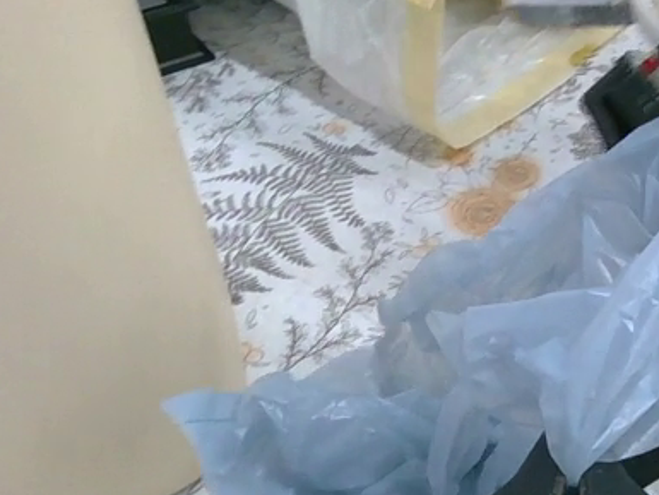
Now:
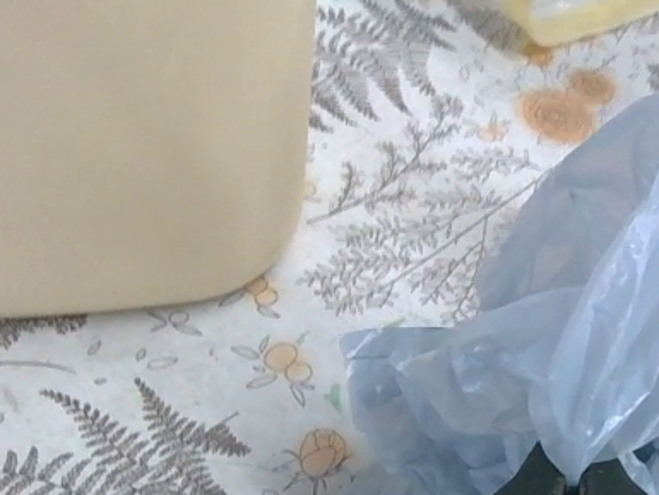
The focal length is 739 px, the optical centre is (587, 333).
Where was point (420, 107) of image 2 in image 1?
[351, 241]
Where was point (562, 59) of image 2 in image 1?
[483, 153]
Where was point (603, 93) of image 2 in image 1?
[528, 177]
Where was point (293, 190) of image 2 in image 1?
[228, 374]
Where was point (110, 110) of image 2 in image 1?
[11, 376]
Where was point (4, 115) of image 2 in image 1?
out of view
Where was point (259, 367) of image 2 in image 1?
out of view
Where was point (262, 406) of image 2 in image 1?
out of view
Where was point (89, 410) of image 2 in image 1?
out of view
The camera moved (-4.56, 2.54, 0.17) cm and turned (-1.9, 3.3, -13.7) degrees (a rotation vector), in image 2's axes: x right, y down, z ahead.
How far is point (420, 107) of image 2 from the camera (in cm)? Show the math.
Same point in image 1: (351, 241)
Lens distortion: small
With the camera's turn undone = (351, 241) rotated by (1.9, -3.3, 13.7) degrees = (334, 154)
Shift in x = 334 - 420 = -86 px
Pixels from centre = 334 - 587 = -253 px
Depth = (focal length * move right - pixels from centre * move ahead) / shift = (739 * (-4.56) - (-253) * 0.17) / (-86) = (-3369.84 - (-43.01)) / (-86) = -3326.83 / (-86) = 38.7 cm
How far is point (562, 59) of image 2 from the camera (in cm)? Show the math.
Same point in image 1: (483, 153)
Lens distortion: small
With the camera's turn undone = (483, 153) rotated by (1.9, -3.3, 13.7) degrees = (488, 100)
Shift in x = 488 - 562 = -74 px
Pixels from centre = 488 - 587 = -99 px
Depth = (focal length * move right - pixels from centre * move ahead) / shift = (739 * (-4.56) - (-99) * 0.17) / (-74) = (-3369.84 - (-16.83)) / (-74) = -3353.01 / (-74) = 45.3 cm
